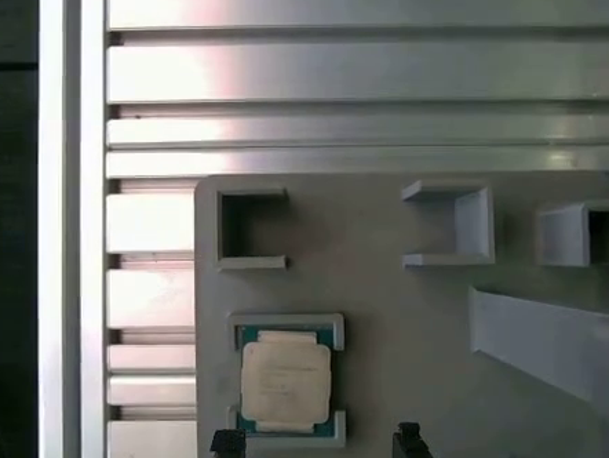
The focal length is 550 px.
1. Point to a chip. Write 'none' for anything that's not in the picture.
(287, 380)
